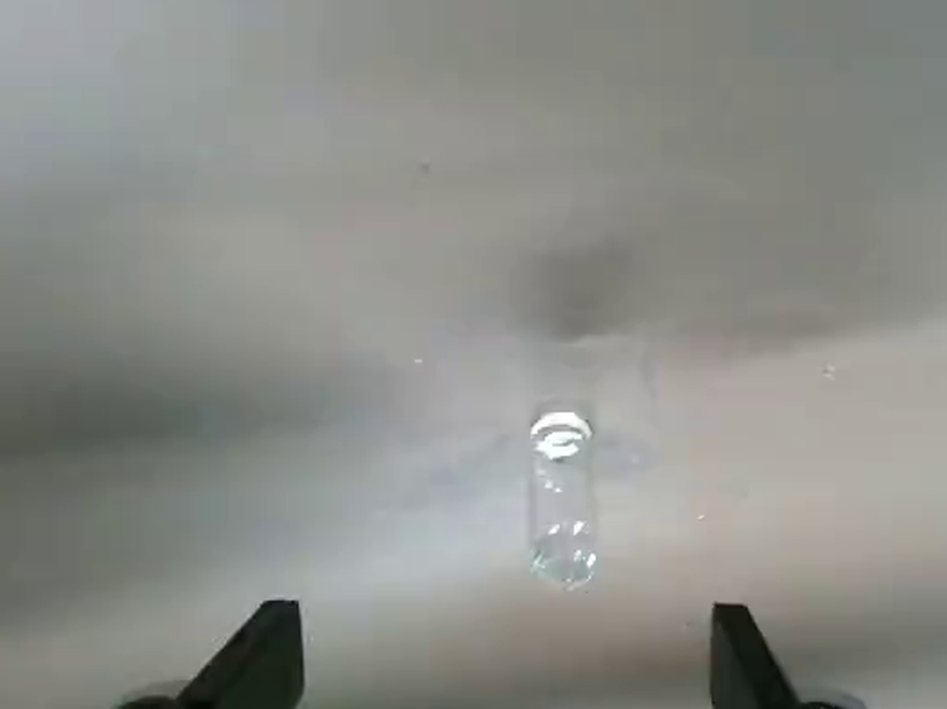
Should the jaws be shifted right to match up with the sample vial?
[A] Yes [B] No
[A]
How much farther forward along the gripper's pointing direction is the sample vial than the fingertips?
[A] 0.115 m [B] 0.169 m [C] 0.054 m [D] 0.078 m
[B]
